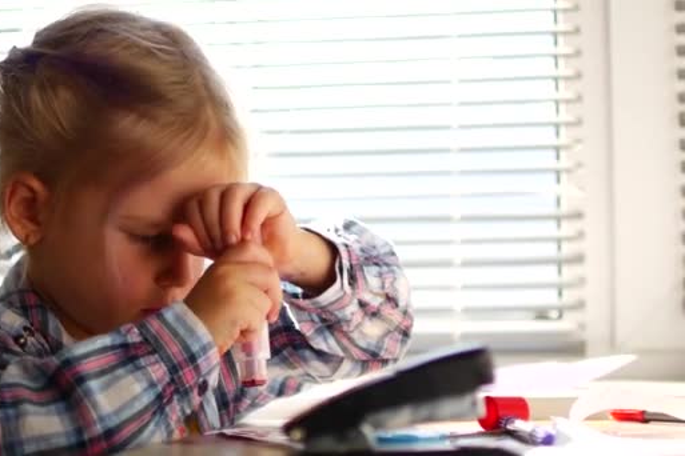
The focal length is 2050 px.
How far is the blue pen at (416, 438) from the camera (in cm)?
113.3
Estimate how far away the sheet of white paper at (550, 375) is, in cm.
131.7
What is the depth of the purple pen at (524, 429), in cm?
117.3
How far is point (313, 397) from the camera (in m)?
1.42
